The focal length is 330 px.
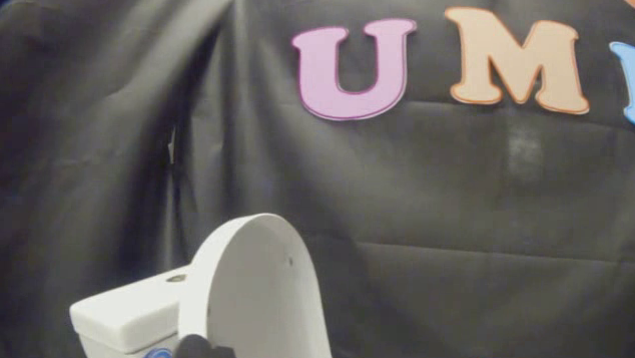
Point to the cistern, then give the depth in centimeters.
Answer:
[125, 322], 26.9 centimeters

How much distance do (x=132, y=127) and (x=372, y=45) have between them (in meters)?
0.634

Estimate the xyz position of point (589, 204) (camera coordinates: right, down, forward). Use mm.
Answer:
(663, 31, 612)

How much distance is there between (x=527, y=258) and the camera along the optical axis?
65.0 cm

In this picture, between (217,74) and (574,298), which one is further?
(217,74)

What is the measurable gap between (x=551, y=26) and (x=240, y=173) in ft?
3.211

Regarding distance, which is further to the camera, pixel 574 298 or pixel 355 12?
pixel 355 12

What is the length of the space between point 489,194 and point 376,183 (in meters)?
0.275

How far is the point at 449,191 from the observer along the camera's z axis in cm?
73.2

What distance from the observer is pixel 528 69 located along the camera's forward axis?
0.674 meters

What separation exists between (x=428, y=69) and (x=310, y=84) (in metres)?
0.306

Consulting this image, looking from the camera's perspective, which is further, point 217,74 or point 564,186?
point 217,74

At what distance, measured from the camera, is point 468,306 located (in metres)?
0.677

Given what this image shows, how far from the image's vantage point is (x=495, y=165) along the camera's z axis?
70.3 cm

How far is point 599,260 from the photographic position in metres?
0.579

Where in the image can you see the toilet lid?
[255, 302]

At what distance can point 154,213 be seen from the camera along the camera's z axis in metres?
0.719

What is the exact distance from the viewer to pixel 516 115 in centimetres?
69.5

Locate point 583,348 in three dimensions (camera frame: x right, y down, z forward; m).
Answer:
(0.708, 0.492, 0.550)
